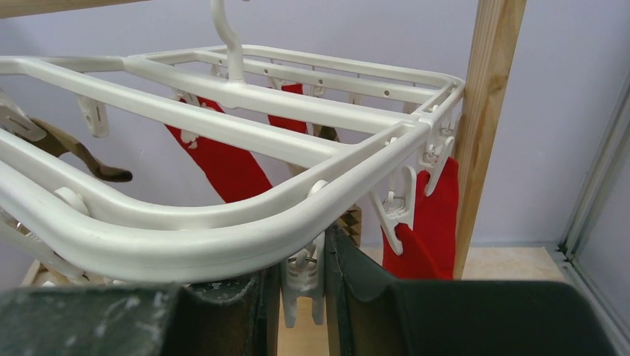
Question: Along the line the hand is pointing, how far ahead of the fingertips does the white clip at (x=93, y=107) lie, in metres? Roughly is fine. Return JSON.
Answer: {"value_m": 0.12}

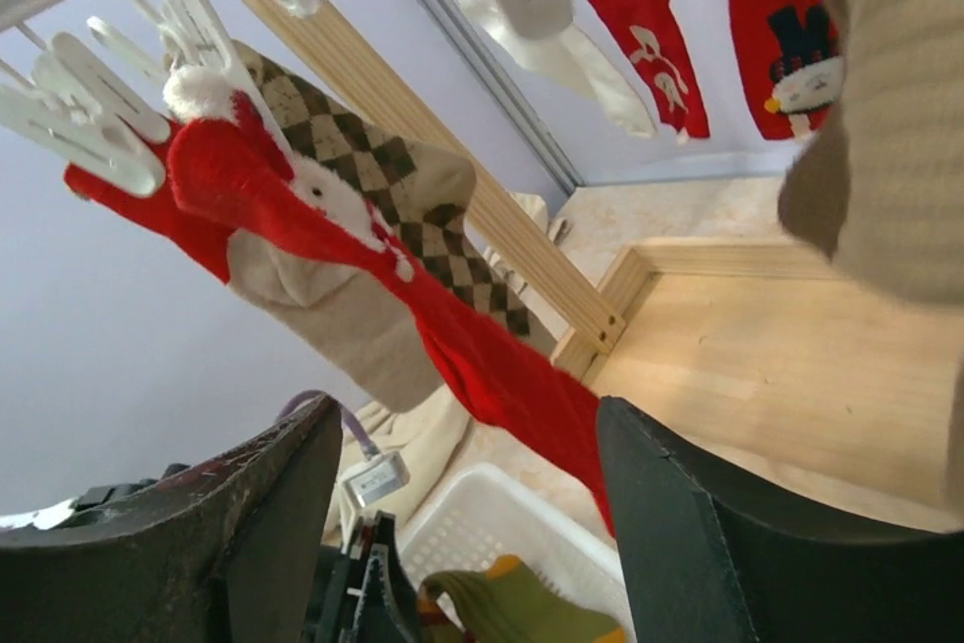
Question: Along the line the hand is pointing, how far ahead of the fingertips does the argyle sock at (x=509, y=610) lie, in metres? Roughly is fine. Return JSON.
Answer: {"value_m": 0.05}

